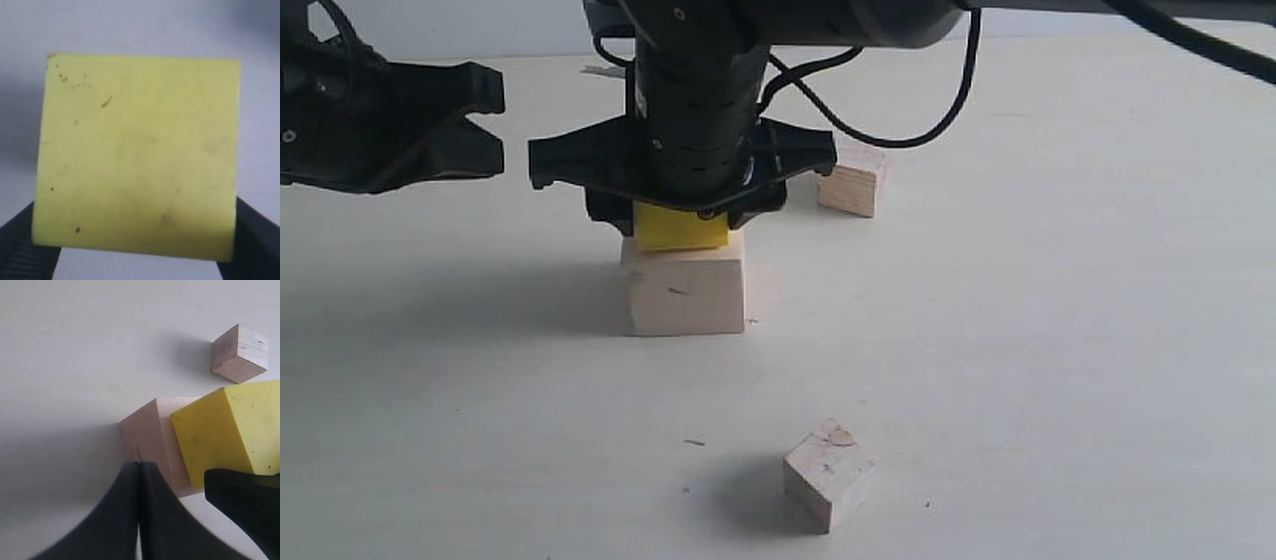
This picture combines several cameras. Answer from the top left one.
Tell me the up/down offset of the yellow cube at 136,155 relative to the end effector's line of sight in the wrist image. Use millimetres. Use signs: + is down.
-37

Quick one: depth of the yellow cube at 136,155 in millimetres?
83

